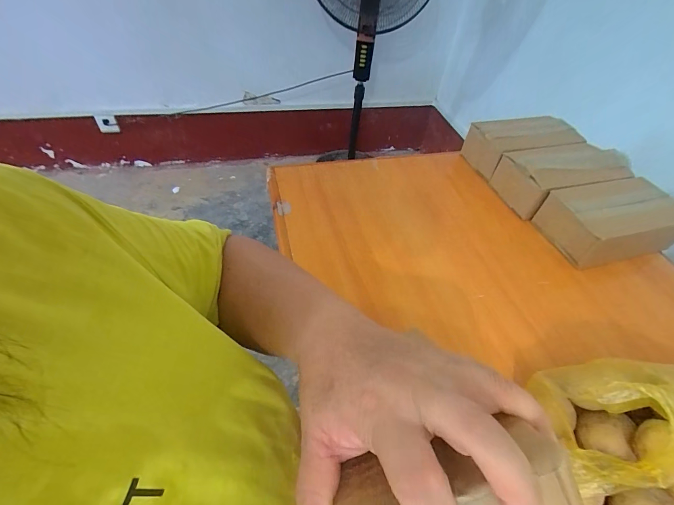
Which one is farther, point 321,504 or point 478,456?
point 321,504

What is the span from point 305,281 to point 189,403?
12.0 centimetres

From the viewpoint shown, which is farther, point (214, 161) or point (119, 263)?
point (214, 161)

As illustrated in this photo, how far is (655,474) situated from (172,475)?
0.338 metres

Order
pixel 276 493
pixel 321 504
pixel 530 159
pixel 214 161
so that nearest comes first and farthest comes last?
pixel 321 504 < pixel 276 493 < pixel 530 159 < pixel 214 161

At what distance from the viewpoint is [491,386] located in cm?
17.2

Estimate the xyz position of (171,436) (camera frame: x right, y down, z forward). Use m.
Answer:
(-0.094, 0.104, 0.183)

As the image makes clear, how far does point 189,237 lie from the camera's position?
0.940 ft

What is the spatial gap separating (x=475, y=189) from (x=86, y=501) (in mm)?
662

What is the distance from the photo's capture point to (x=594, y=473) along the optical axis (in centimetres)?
25.7

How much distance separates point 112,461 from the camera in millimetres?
158

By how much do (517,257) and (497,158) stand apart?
22.5 centimetres

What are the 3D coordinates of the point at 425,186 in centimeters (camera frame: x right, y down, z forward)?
(18.2, -13.5, 65.8)

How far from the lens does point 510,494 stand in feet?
0.419

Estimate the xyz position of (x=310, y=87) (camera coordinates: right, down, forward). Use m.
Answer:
(-0.179, -1.118, 2.178)

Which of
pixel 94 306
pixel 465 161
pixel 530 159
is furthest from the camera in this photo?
pixel 465 161

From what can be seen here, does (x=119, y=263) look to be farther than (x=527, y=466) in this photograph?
Yes

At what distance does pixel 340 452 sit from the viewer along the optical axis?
0.171 metres

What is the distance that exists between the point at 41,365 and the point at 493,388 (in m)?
0.227

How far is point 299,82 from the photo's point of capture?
2.063 meters

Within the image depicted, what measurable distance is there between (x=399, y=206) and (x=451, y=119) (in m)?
1.961

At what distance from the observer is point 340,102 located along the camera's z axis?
7.890ft

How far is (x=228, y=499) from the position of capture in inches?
7.55
